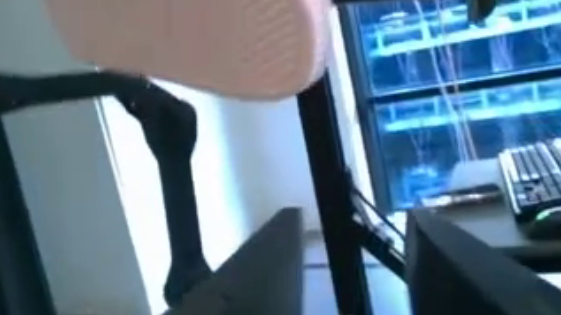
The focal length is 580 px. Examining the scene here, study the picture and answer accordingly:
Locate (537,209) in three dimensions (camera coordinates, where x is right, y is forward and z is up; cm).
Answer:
(43.2, 94.6, -8.7)

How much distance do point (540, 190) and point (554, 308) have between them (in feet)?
3.503

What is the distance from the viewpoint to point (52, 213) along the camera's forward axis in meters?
2.957

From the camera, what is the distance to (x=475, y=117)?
315.4cm

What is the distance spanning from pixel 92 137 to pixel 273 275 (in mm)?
2810

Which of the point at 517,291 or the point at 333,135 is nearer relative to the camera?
the point at 517,291

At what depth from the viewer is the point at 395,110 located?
3.322 meters

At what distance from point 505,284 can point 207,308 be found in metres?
0.038

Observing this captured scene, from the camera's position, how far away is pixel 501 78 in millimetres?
3054

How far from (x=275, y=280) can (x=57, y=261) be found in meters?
3.211

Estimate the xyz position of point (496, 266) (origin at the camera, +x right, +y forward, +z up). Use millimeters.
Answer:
(30, 79, -15)

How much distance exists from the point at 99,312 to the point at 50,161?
82.5 centimetres

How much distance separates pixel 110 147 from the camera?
2.735m

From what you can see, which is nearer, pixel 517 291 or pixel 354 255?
pixel 517 291

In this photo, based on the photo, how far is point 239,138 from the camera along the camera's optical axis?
339.7 cm

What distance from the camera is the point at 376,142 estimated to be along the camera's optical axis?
11.213 feet

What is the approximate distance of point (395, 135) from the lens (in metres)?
3.360

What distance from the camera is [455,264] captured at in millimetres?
80

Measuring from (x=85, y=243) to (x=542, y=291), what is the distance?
10.039 feet

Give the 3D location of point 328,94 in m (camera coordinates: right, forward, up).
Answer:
(0.056, 0.653, 0.072)
